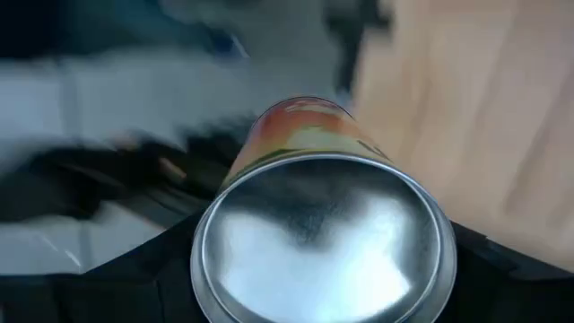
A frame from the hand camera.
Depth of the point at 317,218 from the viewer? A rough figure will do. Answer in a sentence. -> The camera is 8 cm from the point at 317,218.
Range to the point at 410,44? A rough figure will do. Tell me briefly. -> 25 cm from the camera.
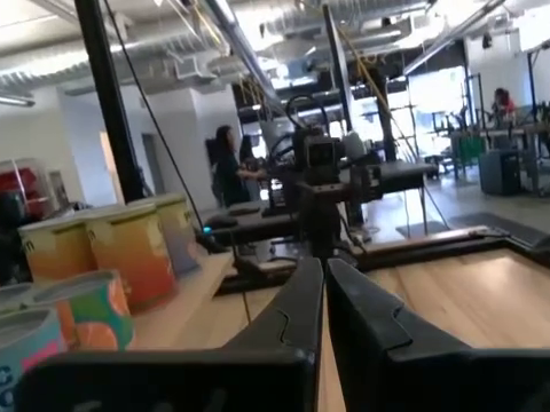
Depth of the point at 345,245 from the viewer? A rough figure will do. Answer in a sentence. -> The camera is 78 cm from the point at 345,245.
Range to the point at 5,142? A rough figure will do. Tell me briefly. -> 467 cm from the camera.
